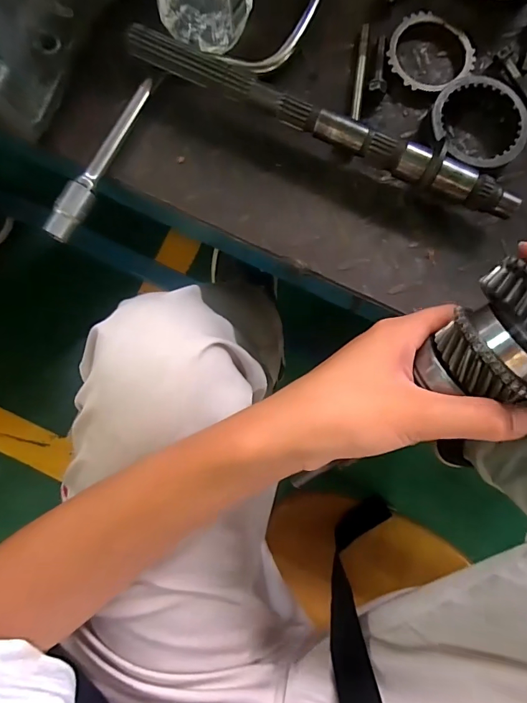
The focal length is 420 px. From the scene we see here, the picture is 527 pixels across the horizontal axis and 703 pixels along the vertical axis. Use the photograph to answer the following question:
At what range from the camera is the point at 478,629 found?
1.043 feet

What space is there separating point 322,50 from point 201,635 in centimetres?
45.0

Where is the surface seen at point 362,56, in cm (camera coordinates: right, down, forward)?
(7.5, -22.1, 31.3)

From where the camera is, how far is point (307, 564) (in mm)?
551

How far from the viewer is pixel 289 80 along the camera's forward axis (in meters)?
0.310

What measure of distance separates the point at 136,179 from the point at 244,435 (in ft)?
0.669

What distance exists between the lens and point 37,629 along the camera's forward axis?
0.248 meters

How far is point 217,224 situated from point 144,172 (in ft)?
0.212

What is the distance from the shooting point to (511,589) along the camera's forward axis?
0.316m

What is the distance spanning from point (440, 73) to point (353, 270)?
6.82 inches

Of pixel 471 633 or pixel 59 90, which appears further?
pixel 471 633

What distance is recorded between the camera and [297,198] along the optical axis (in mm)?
302

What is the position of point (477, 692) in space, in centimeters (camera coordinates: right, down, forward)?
(15.6, 24.9, 30.4)

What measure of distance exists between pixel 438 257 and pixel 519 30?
20.1 cm

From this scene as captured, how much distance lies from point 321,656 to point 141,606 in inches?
6.69

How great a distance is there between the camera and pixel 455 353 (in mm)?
205

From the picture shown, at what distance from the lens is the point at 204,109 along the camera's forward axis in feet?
0.993

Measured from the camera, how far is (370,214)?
11.96 inches

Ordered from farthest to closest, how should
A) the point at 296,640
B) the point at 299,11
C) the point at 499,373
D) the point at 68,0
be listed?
1. the point at 296,640
2. the point at 299,11
3. the point at 68,0
4. the point at 499,373

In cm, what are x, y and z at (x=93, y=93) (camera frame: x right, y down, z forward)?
(-12.3, -18.6, 30.2)

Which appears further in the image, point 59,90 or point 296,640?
point 296,640

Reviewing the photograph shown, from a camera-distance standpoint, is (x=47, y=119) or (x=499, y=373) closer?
(x=499, y=373)

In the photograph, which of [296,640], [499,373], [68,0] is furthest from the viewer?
[296,640]
